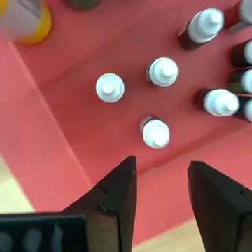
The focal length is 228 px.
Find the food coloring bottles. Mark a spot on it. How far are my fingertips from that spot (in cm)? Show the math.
Where the fingertips would meet: at (165, 167), depth ≈ 11.0 cm
Food coloring bottles: at (220, 101), depth ≈ 13.8 cm
Ahead = object depth − fingertip depth = 13.8 − 11.0 = 2.8 cm
Right of the fingertips ≈ 3.6 cm
Down from the fingertips ≈ -3.5 cm
Total distance = √(ahead² + right² + down²) = √(2.8² + 3.6² + (-3.5)²) = 5.7 cm
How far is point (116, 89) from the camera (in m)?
0.133
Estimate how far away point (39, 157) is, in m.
0.134
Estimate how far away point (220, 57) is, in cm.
17.6
